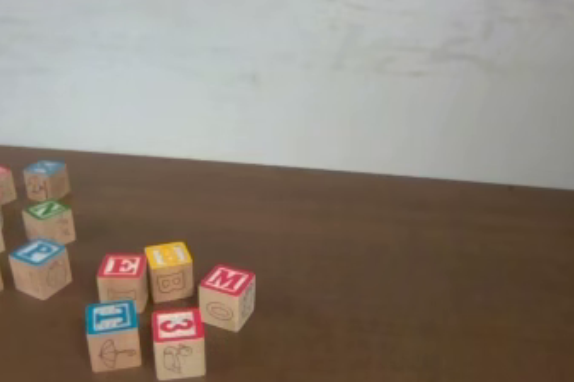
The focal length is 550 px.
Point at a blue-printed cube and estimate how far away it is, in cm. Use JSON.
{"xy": [41, 258], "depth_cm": 40.2}
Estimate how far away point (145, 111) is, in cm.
62.8
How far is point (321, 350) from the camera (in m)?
0.366
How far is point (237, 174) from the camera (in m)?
0.616
